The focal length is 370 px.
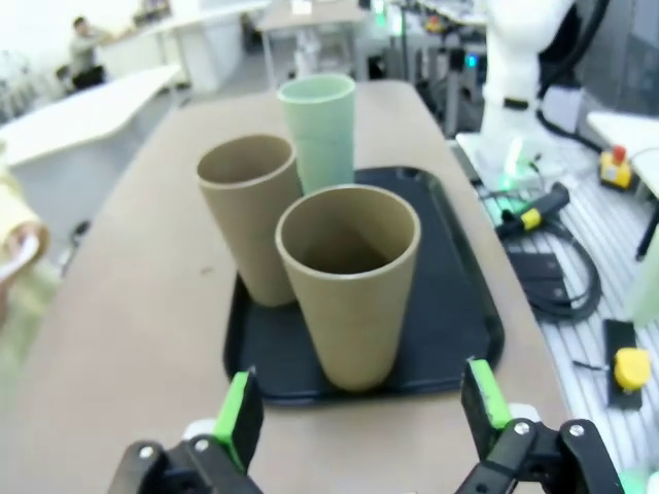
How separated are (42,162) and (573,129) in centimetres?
280.2

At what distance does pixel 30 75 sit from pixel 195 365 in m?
5.03

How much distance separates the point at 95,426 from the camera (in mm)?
293

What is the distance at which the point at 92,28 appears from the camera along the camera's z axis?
2.97 meters

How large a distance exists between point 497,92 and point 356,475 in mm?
715

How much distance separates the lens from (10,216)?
1.416 ft

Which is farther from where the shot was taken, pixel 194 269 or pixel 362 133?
pixel 362 133

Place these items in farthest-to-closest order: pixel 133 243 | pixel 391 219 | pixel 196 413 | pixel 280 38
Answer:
pixel 280 38 > pixel 133 243 > pixel 196 413 > pixel 391 219

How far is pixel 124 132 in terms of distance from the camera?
1.04 metres

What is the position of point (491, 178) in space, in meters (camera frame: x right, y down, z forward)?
(0.353, -0.161, 0.751)

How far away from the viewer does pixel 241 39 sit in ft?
13.02

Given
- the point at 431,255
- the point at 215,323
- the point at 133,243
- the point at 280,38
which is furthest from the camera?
the point at 280,38

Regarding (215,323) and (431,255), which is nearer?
(215,323)

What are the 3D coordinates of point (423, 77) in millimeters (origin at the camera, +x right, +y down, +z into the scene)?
(656, -1215, 2350)

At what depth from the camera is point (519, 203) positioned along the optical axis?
2.227 feet

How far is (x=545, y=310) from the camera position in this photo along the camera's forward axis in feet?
1.62

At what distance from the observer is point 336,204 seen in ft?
0.86

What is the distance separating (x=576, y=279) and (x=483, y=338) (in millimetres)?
346

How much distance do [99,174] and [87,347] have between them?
97.5cm

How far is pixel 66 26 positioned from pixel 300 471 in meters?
4.91

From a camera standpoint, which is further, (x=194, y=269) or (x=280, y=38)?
(x=280, y=38)

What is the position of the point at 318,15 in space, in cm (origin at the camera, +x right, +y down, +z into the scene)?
(-5.7, -130.9, 178.5)

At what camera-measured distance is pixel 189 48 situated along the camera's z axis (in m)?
3.14
